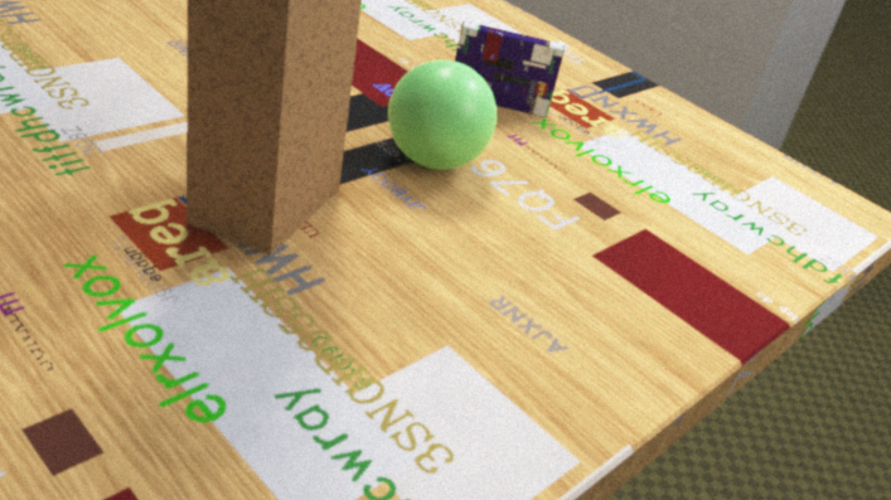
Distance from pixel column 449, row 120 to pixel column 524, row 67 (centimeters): 13.3 cm
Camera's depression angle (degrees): 36 degrees
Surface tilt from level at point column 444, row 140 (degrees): 89 degrees
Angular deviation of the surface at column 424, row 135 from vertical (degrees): 1 degree
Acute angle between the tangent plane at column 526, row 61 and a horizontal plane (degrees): 90 degrees
